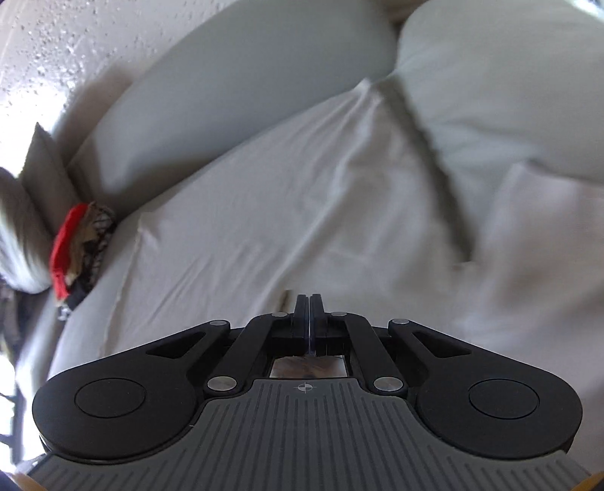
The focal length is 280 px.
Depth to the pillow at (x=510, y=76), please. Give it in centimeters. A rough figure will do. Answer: Roughly 13 centimeters.
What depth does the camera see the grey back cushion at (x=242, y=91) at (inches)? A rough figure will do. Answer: About 16 inches from the camera.
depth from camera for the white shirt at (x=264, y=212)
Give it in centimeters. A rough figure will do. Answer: Roughly 25 centimeters from the viewpoint.
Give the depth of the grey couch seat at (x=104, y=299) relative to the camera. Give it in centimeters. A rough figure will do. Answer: 33 centimeters or so.
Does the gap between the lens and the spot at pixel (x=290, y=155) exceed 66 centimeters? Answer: no
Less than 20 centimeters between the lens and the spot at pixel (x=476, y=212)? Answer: yes
